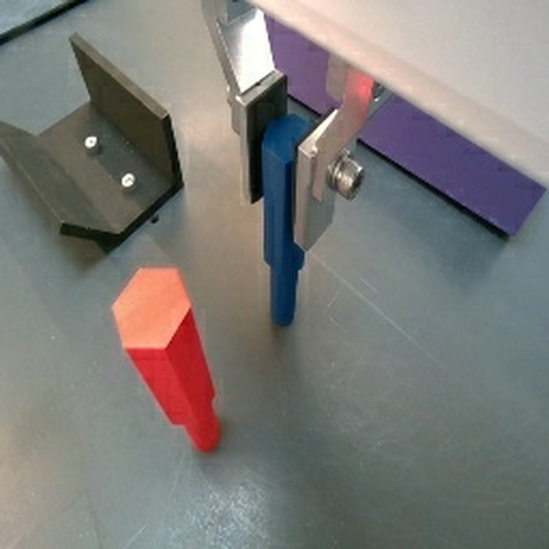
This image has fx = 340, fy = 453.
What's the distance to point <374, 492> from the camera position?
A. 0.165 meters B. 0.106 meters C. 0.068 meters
A
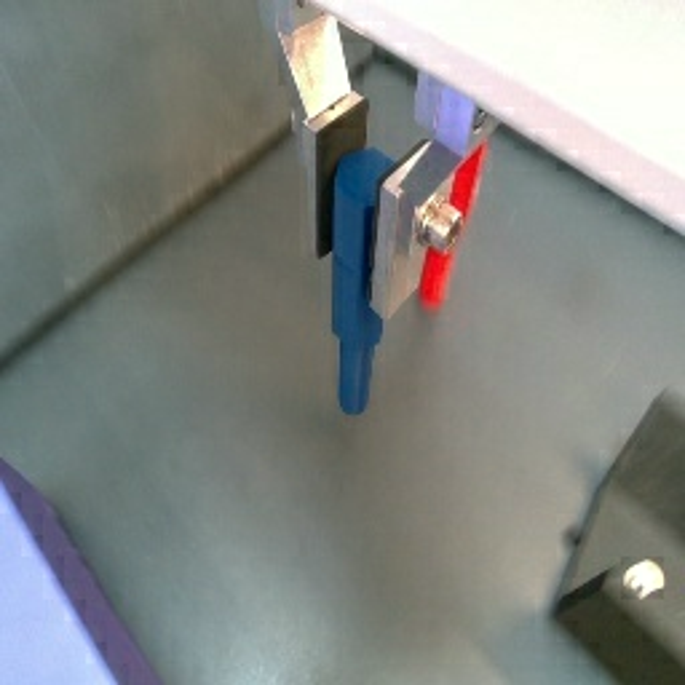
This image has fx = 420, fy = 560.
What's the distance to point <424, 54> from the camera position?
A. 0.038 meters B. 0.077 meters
B
